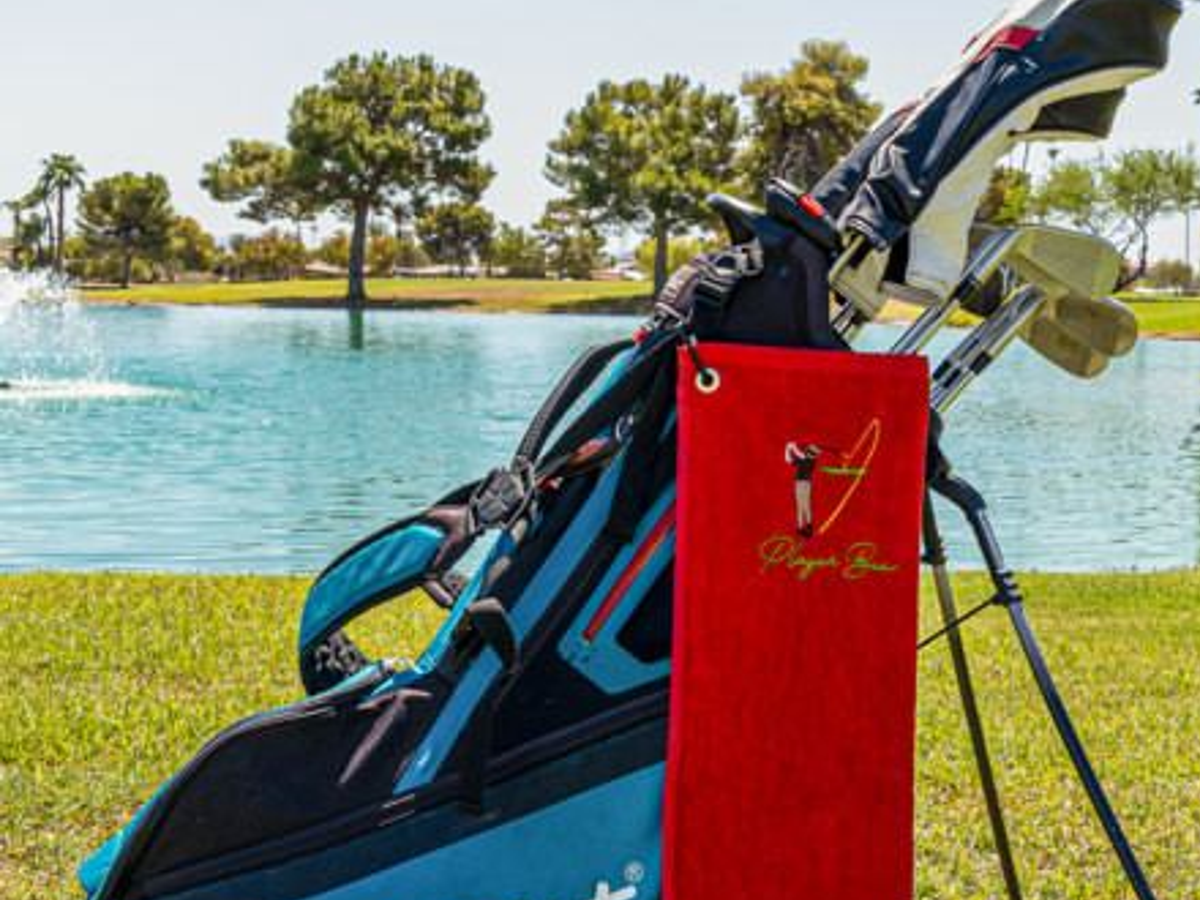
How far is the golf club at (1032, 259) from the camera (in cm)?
211.7
